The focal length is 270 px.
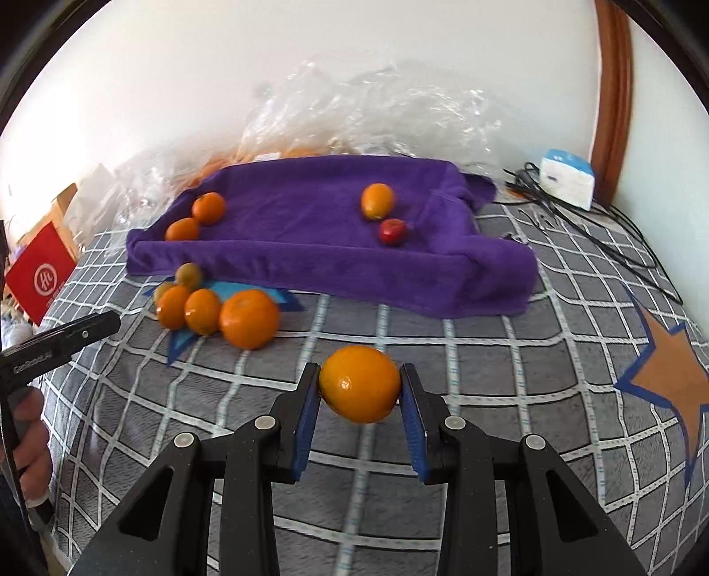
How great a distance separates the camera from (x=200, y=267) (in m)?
0.20

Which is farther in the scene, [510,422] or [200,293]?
[200,293]

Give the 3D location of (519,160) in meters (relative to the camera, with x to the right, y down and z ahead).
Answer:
(0.302, -0.268, 0.404)

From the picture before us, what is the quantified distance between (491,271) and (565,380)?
84mm

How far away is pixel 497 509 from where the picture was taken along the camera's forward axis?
0.282ft

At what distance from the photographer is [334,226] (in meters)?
0.25

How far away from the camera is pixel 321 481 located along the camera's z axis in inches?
4.24

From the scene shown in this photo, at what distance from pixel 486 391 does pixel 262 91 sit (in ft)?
1.83

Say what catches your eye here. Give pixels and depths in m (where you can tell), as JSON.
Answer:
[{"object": "purple towel", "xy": [310, 239]}, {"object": "small oval orange fruit", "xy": [377, 200], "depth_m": 0.241}, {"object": "small red fruit", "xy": [392, 231], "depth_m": 0.214}, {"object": "grey checked cloth", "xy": [523, 377], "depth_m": 0.136}]

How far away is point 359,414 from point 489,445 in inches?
2.03

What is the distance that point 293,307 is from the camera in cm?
19.0

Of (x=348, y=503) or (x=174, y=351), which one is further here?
(x=174, y=351)

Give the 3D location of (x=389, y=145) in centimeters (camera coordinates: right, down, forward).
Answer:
(4.1, -21.5, 33.0)

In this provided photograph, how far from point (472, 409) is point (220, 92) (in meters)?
0.62

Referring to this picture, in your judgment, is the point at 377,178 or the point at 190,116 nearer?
the point at 377,178

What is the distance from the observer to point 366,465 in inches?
4.46

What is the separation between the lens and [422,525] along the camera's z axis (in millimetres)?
88

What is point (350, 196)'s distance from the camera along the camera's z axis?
0.29 metres
